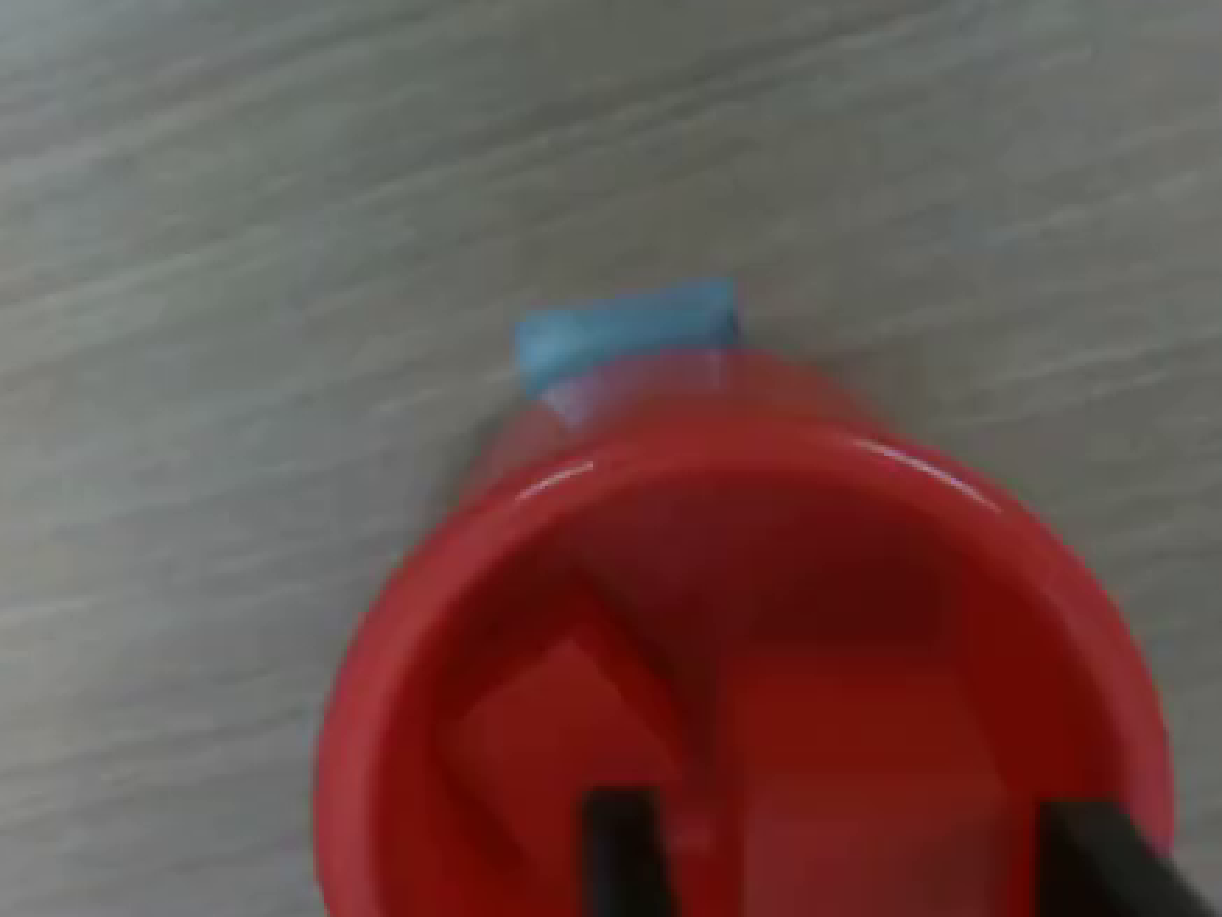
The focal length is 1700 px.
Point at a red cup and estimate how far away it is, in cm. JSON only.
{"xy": [700, 585], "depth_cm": 25.3}
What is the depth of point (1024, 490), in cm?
25.9
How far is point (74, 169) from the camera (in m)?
0.25
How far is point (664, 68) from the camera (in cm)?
24.8
